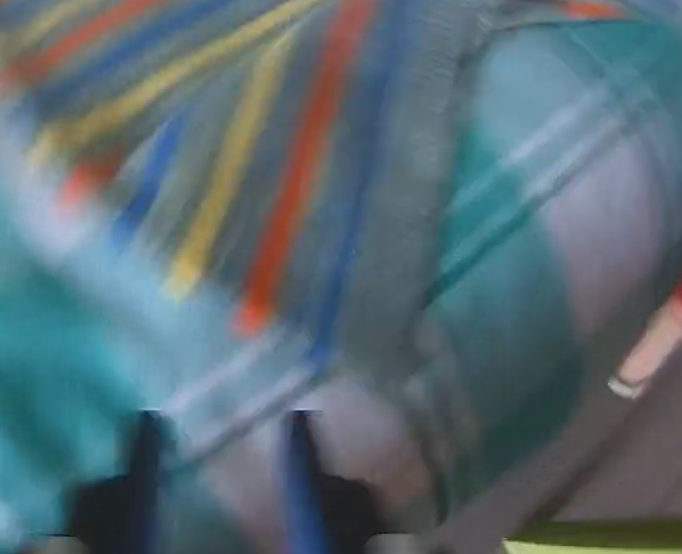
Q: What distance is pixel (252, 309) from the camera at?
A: Maybe 23.3 cm.
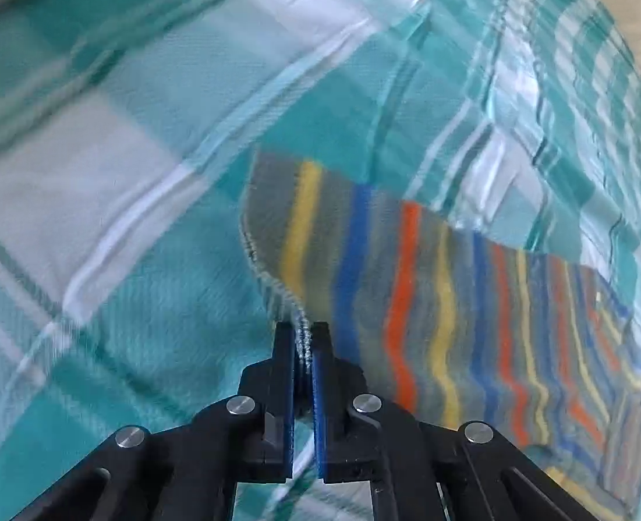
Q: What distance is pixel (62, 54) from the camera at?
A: Maybe 11.1 cm.
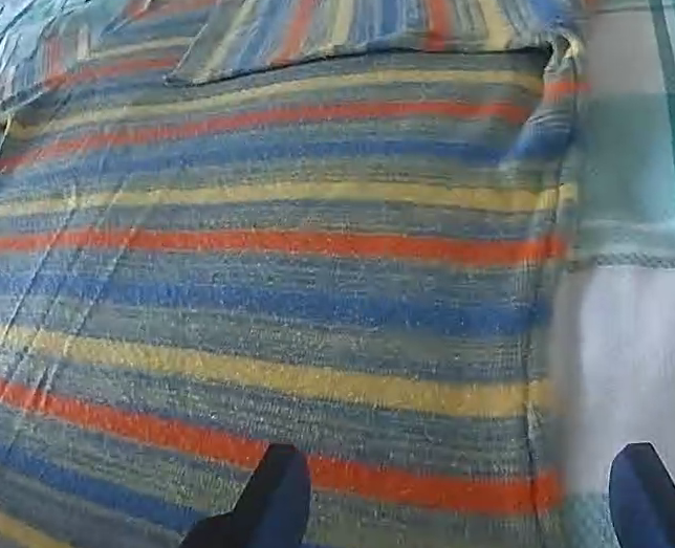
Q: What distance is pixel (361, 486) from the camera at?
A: Maybe 17.0 cm.
